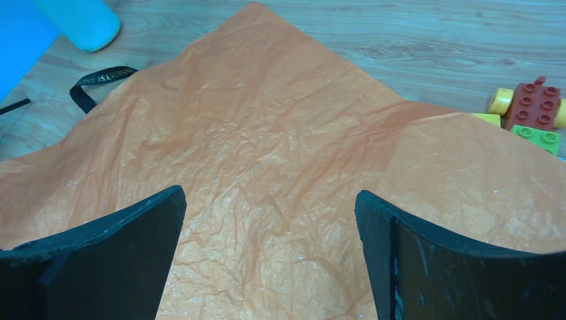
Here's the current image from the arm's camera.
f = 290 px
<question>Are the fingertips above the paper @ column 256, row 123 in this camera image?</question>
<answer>No.</answer>
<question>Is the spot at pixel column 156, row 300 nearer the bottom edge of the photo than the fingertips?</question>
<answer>Yes.</answer>
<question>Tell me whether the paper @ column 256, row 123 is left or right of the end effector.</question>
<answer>left</answer>
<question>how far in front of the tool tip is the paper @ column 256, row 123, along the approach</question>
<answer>Approx. 194 mm.</answer>
